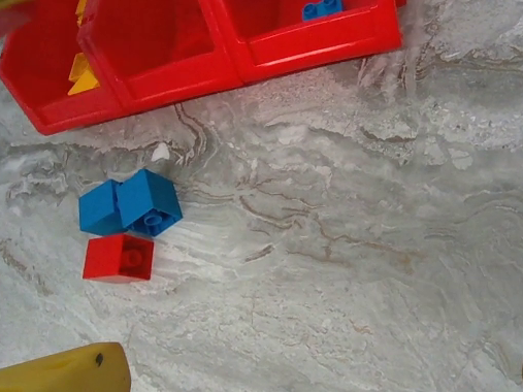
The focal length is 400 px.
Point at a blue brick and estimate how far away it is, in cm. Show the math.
Location: (150, 208)
Edge pixels: (129, 178), (165, 229)
Apparent size = √((165 − 129)² + (229 − 178)²) = 62 px
Actual size ≈ 4.9 cm
Depth = focal length × actual size ÷ apparent size = 400 × 4.9 ÷ 62 = 31.6 cm
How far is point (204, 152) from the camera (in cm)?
33.6
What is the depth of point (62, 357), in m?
0.083
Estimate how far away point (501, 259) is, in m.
0.220
